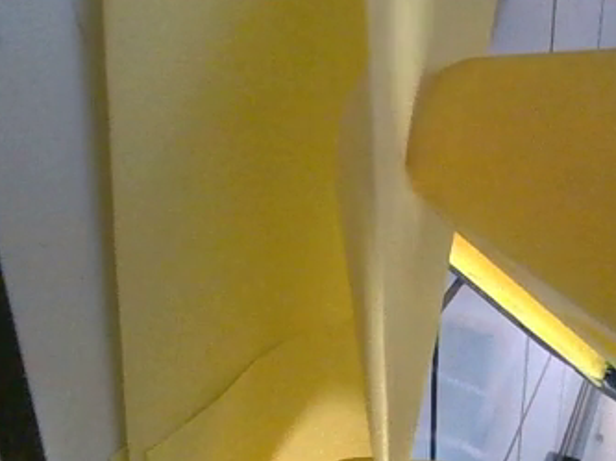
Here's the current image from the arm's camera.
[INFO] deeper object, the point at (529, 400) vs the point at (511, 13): point at (529, 400)
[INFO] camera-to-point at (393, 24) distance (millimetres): 90
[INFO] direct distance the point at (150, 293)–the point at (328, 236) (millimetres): 37
